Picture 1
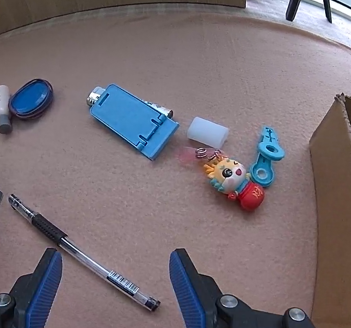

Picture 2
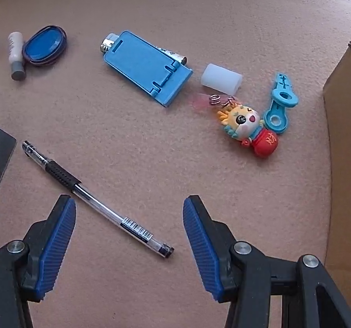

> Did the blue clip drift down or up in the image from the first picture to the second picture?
up
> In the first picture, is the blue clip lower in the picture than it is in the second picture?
yes
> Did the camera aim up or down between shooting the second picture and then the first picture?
up
